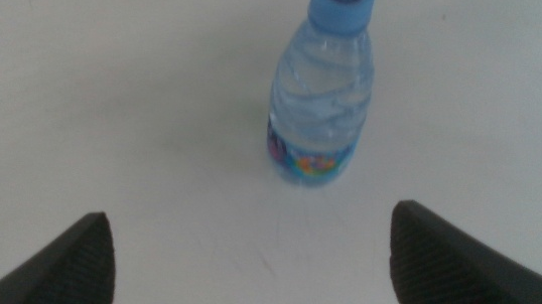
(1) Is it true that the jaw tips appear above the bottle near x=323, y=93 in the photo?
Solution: No.
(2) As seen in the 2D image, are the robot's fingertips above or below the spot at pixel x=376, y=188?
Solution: Below.
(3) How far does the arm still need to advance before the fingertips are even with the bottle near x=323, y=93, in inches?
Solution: 5.4in.
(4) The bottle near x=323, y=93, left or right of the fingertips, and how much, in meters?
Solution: 0.041m to the right.
